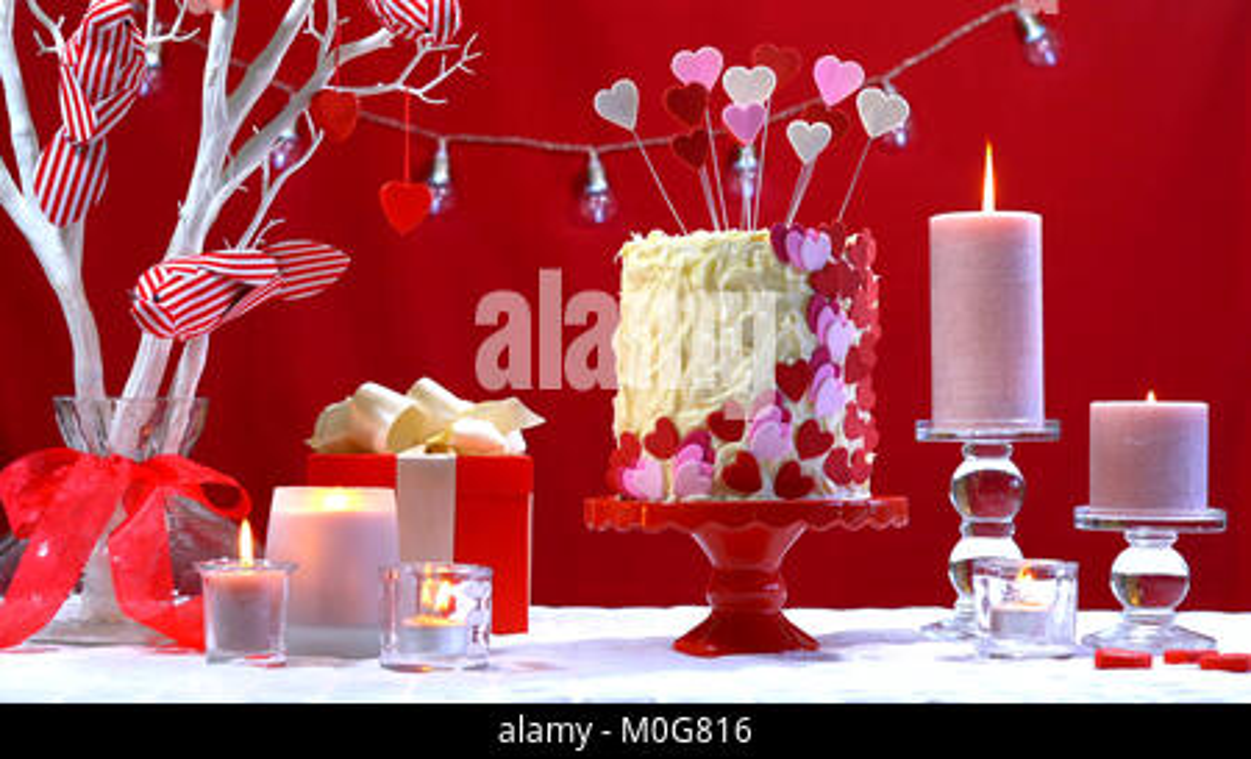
Q1. Give me the range from the camera to the red cake stand. I need it in centimeters.
A1. 176 centimeters.

Q2. distance pixel (813, 354) and the clear glass vase at pixel (182, 521)
I need it in centimeters.
A2. 45 centimeters.

Q3. Distance of the white pillar candle at pixel (985, 315) relative to the crystal candlestick at pixel (982, 510)? I need it in centimeters.
A3. 15 centimeters.

Q4. Please tell me the depth of pixel (221, 635) as seen from the camera. I need it in centimeters.
A4. 165 centimeters.

Q5. I want to know how far the white pillar candle at pixel (985, 315) is from the camera. I need it in centimeters.
A5. 175 centimeters.

